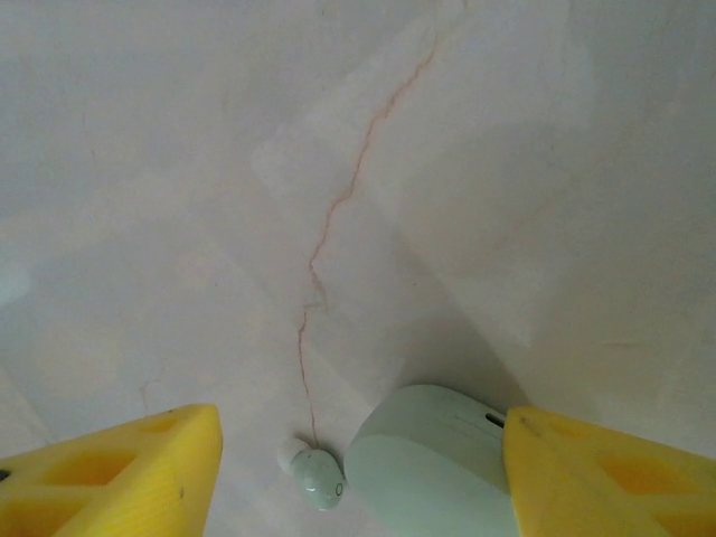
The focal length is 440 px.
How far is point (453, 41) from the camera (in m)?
0.080
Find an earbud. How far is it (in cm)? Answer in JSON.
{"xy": [314, 469], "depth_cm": 14.9}
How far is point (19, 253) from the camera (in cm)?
21.5
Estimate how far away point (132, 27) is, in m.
0.117
